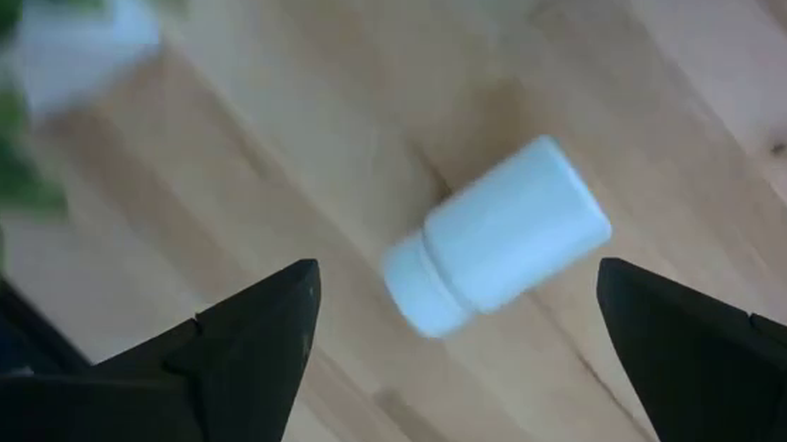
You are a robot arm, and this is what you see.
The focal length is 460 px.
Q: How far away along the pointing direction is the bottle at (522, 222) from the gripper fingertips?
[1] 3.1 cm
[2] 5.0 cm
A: [1] 3.1 cm
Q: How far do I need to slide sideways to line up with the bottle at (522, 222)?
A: 1.8 cm right
